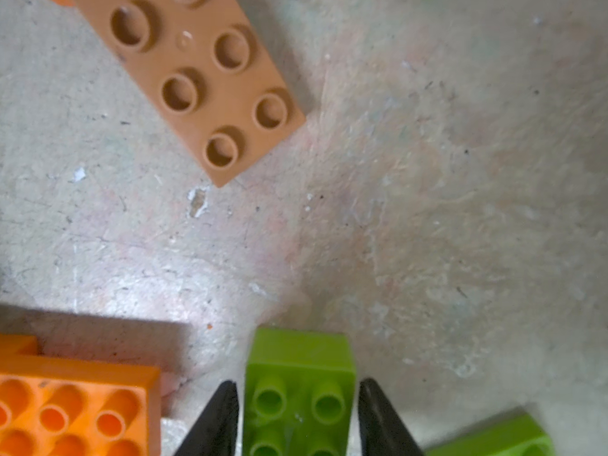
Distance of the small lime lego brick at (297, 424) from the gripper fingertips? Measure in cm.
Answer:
roughly 0.8 centimeters
